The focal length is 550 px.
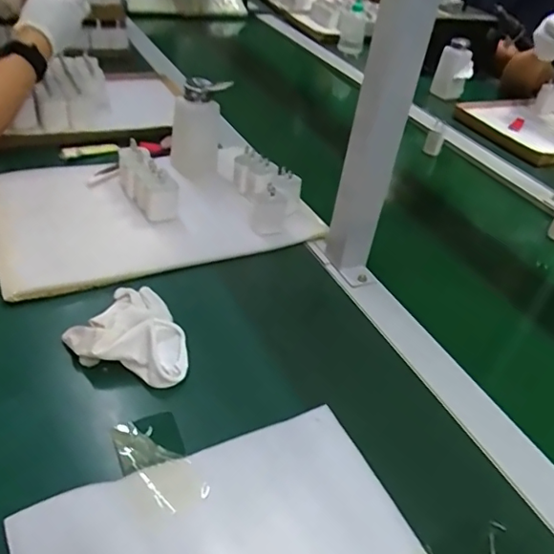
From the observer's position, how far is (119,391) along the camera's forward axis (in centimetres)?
51.2

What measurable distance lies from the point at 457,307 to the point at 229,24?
1.20m

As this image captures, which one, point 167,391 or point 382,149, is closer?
point 167,391

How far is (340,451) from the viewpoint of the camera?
474 millimetres

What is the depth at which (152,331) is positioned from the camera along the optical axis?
0.52m

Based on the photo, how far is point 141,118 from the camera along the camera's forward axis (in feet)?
3.36

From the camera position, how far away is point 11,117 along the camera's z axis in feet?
2.64

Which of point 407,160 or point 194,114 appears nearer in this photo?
point 194,114

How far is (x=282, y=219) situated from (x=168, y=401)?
0.30 m

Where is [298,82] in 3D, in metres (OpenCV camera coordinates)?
(0.075, -0.678, 1.922)

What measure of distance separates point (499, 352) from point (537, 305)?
0.356 ft

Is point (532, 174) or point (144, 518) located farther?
point (532, 174)

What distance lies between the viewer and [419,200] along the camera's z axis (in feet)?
3.70

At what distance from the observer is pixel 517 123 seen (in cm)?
114.7

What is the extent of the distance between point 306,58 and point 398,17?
1.43 m

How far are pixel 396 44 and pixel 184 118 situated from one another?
1.128 feet

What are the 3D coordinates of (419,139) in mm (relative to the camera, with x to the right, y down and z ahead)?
(271, -260, 1044)

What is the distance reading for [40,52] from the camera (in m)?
0.82

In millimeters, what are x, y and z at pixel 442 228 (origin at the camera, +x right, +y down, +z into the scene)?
(347, -101, 1154)

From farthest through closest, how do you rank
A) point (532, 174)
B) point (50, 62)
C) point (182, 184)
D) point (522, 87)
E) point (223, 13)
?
point (223, 13) → point (522, 87) → point (532, 174) → point (50, 62) → point (182, 184)

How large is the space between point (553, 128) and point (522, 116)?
0.224ft

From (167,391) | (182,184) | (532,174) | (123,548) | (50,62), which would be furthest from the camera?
(532,174)

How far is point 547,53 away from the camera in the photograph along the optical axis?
3.733 feet
